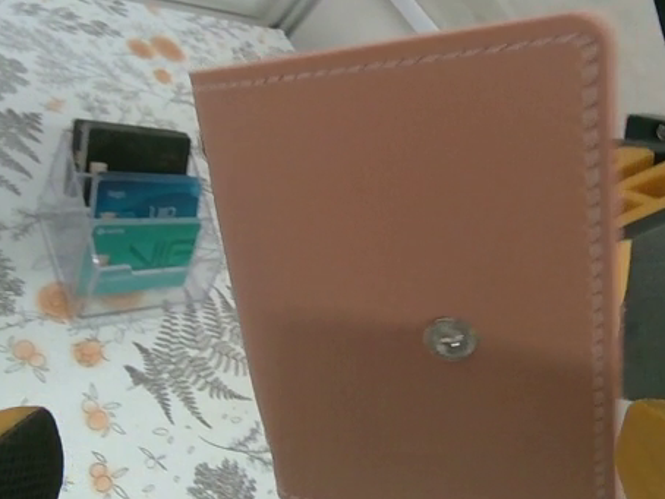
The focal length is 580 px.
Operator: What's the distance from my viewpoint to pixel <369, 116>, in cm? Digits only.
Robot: 9.0
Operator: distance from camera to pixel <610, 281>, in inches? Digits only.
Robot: 3.4
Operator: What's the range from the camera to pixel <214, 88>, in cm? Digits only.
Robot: 10.1
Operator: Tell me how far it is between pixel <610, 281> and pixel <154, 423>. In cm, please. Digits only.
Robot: 34.3
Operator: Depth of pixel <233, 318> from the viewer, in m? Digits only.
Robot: 0.467
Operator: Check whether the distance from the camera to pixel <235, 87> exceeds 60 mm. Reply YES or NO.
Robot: YES.
